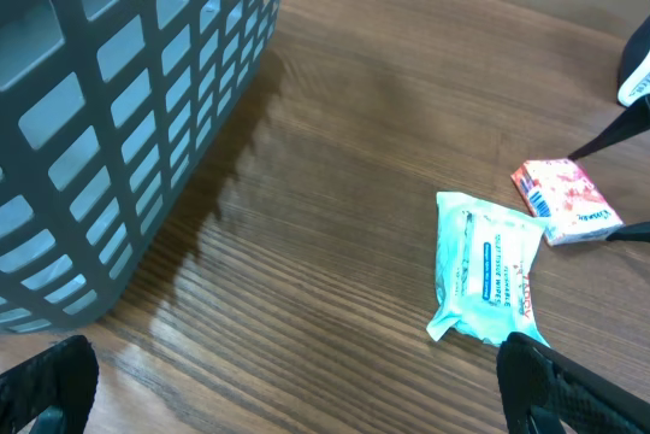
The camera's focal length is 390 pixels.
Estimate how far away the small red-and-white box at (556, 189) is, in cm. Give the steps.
Physical size ≈ 7.7 cm
Opposite edges: (537, 161), (590, 240)
Apparent size = √((590 − 537)² + (240 − 161)²) = 95 px
Distance from the camera = focal length × physical size ÷ apparent size = 390 × 7.7 ÷ 95 = 31.6 cm
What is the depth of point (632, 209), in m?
0.359
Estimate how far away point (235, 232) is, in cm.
29.5
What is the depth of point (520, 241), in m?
0.275
